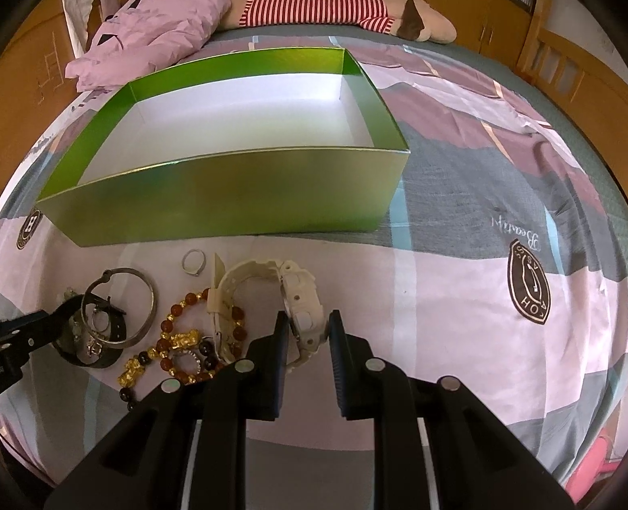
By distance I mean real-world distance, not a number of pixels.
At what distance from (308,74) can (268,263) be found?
23.0cm

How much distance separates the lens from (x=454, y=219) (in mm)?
179

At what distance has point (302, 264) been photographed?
15.8 cm

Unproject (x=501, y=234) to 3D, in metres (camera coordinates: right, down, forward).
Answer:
(0.165, -0.018, 0.173)

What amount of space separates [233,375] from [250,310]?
0.243 feet

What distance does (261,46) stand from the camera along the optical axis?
394 millimetres

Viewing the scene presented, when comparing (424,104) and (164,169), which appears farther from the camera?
(424,104)

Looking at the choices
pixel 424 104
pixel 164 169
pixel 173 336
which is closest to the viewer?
pixel 164 169

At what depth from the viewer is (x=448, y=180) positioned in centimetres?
20.0

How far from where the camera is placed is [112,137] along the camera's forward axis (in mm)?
188

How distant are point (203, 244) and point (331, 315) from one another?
0.347 ft

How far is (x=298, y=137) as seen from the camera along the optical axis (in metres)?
0.221

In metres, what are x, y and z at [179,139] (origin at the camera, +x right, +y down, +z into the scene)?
(-0.147, -0.127, 0.223)

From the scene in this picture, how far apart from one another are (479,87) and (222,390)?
0.663 meters

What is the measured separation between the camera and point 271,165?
4.48 inches

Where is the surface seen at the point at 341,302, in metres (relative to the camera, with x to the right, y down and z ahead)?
(0.017, 0.029, 0.148)

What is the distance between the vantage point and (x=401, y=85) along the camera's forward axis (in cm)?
27.5

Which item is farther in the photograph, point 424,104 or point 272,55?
point 424,104

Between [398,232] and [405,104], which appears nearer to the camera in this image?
[398,232]

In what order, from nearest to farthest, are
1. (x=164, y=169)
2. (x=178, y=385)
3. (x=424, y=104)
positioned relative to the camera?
(x=178, y=385) → (x=164, y=169) → (x=424, y=104)

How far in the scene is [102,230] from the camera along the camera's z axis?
0.141m

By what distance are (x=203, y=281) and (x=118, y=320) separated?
72mm

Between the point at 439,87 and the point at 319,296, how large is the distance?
430mm
